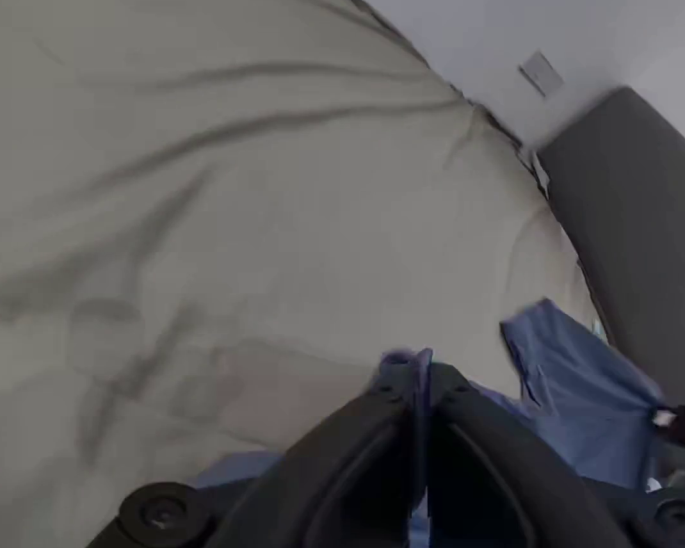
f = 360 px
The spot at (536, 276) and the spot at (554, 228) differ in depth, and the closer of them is the spot at (536, 276).
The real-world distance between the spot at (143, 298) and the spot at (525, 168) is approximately 129.8 centimetres.
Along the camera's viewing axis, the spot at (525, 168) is 116.9 centimetres out.
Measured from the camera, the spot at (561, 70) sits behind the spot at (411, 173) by 39.0 centimetres.
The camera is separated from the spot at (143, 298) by 22.7 centimetres.
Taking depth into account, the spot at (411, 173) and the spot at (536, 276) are 37.4 centimetres apart.
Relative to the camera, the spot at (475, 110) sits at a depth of 112.6 centimetres.
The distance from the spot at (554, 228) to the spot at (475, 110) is 50.5 centimetres.
